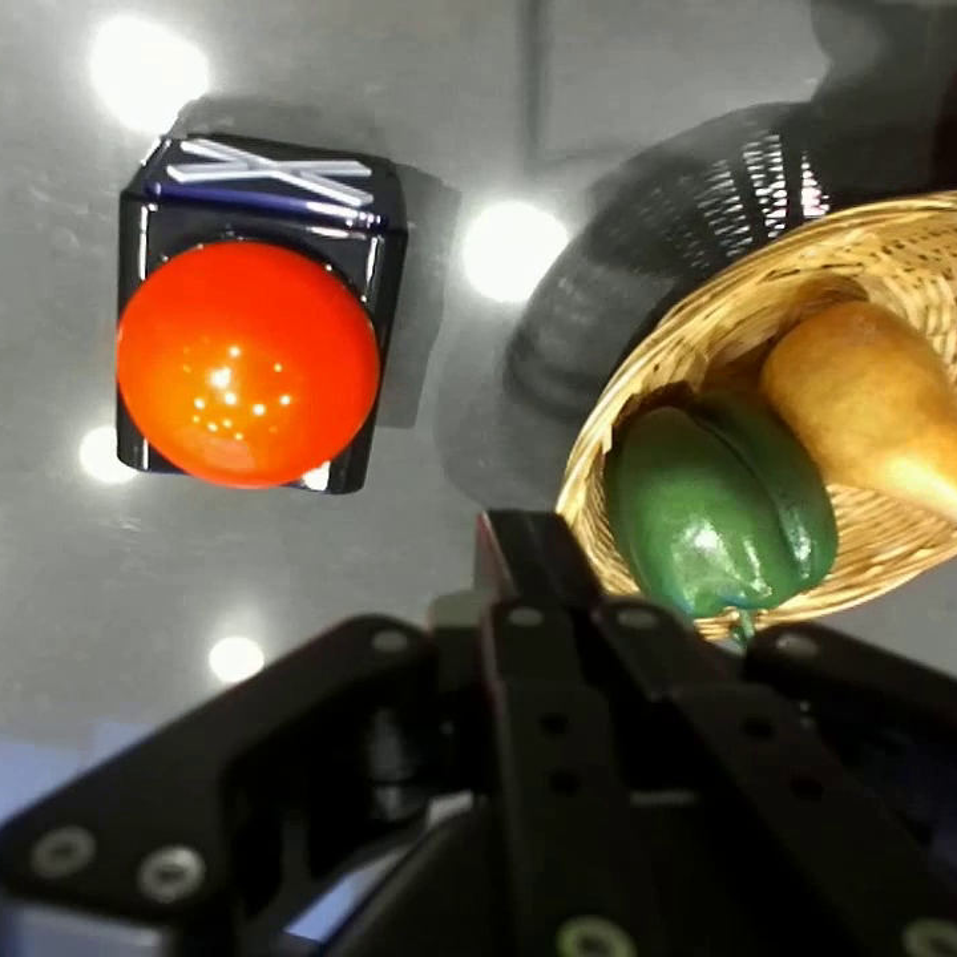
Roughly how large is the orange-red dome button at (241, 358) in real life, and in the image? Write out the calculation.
True size ≈ 8.5 cm
Edges: (154, 271), (337, 454)
Size in pixels = √((337 - 154)² + (454 - 271)²) = 259 px
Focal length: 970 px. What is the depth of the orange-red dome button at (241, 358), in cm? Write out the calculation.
Distance from the camera = focal length × true size / size in pixels = 970 × 8.5 / 259 = 31.8 cm
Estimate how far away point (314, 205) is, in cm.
32.0
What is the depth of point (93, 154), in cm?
37.8
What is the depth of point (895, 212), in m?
0.334
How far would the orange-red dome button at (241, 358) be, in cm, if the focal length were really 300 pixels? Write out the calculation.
Distance from the camera = focal length × true size / size in pixels = 300 × 8.5 / 259 = 9.8 cm
